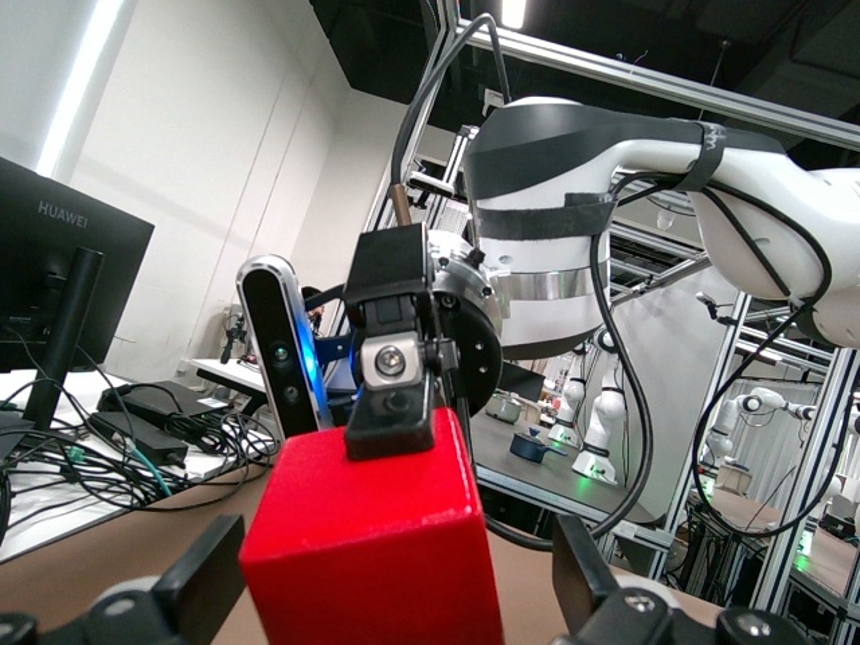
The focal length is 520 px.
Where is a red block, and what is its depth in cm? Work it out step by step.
Location: (366, 551)
Edges: (243, 568), (482, 525)
Size in pixels = sqrt((482 - 243)**2 + (568 - 525)**2) = 243 px
Actual size ~ 5.1 cm
Distance from the camera = focal length * actual size / size in pixels = 520 * 5.1 / 243 = 10.9 cm
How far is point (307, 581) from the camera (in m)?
0.110
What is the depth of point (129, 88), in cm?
266.0
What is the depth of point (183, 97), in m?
3.015
